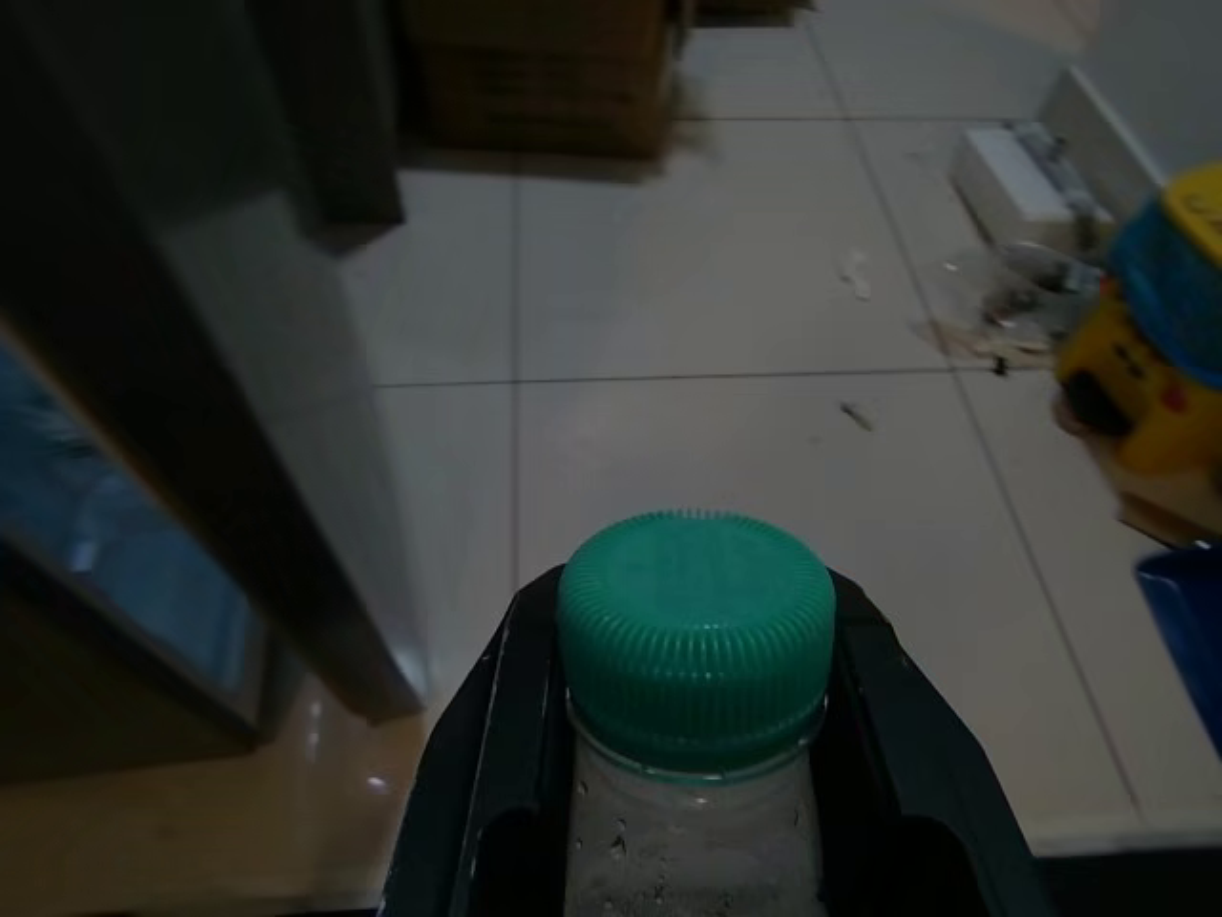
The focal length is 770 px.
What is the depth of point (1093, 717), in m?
0.702
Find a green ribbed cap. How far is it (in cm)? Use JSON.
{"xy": [697, 616], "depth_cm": 6.6}
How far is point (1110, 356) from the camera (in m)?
0.825
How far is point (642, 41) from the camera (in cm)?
89.1
